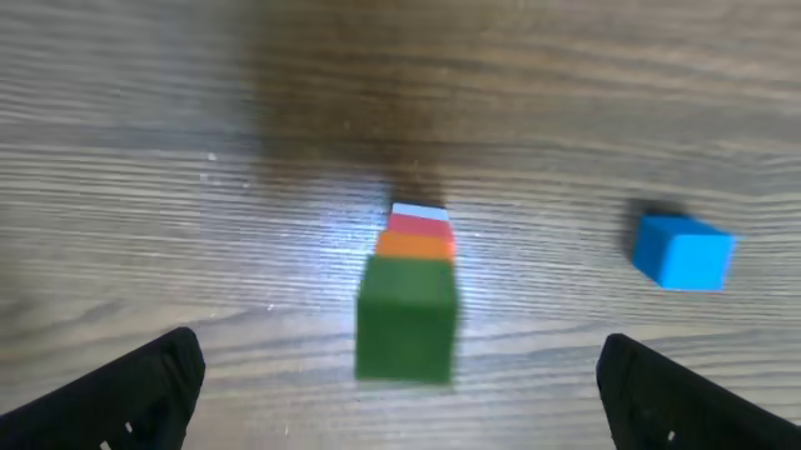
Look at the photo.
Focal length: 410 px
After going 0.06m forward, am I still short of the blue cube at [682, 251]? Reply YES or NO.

YES

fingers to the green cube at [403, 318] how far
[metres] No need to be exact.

0.01

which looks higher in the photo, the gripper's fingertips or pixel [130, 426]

the gripper's fingertips

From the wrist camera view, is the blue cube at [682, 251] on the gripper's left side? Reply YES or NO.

NO

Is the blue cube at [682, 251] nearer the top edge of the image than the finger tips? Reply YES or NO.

YES

